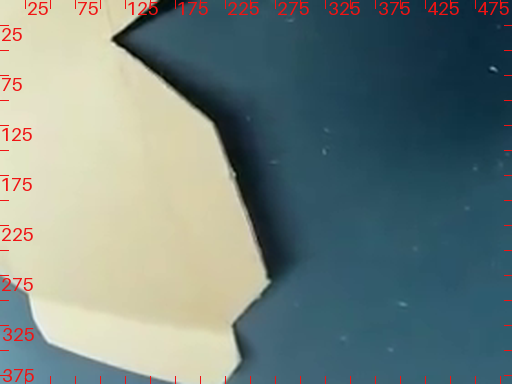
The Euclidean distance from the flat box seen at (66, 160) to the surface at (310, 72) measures five inches.
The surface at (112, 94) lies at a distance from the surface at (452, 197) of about five inches.
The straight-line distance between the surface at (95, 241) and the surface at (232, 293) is three inches.
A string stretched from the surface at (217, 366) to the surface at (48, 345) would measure eight inches.
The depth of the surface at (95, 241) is seven inches.
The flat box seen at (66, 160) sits seven inches from the camera.
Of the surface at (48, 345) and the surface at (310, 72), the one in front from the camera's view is the surface at (310, 72).
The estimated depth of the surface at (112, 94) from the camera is six inches.
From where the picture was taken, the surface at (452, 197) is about five inches away.
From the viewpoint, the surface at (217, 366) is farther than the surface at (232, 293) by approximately one inch.
